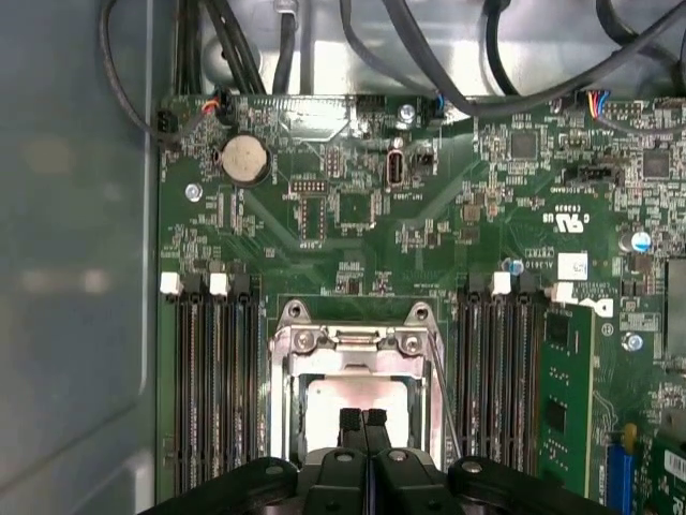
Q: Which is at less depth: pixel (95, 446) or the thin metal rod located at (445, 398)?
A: pixel (95, 446)
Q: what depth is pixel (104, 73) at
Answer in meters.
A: 0.152
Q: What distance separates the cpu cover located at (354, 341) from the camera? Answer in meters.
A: 0.182
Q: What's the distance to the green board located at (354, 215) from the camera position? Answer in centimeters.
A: 18.8
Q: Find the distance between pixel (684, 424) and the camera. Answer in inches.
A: 6.1
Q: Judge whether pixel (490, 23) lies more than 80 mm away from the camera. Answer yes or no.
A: yes
